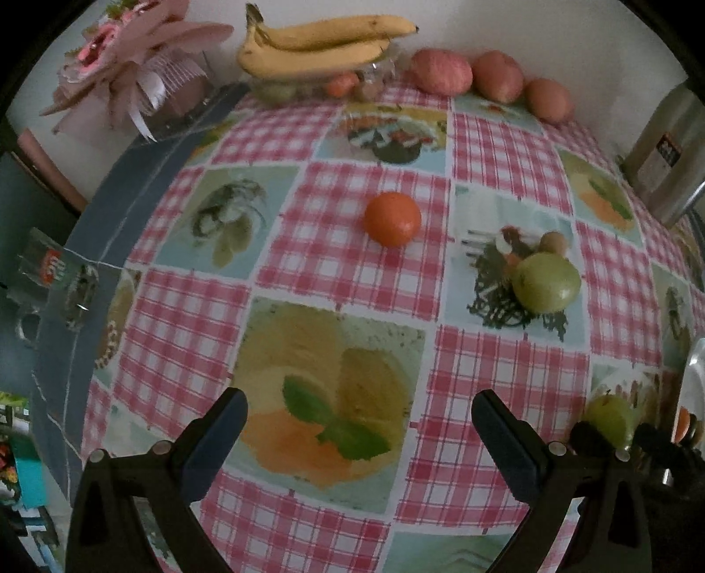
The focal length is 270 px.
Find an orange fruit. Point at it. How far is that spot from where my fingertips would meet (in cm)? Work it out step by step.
Where the fingertips would meet: at (356, 380), depth ≈ 13.1 cm
Orange fruit: at (392, 215), depth ≈ 15.2 cm
Ahead = object depth - fingertip depth = 15.2 - 13.1 = 2.1 cm
Right of the fingertips ≈ 2.1 cm
Down from the fingertips ≈ -9.1 cm
Straight-line distance = √(ahead² + right² + down²) = √(2.1² + 2.1² + (-9.1)²) = 9.6 cm
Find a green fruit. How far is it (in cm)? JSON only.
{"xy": [544, 281], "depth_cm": 12.7}
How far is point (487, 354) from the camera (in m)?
0.149
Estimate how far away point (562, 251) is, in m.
0.146
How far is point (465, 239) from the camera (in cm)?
17.6
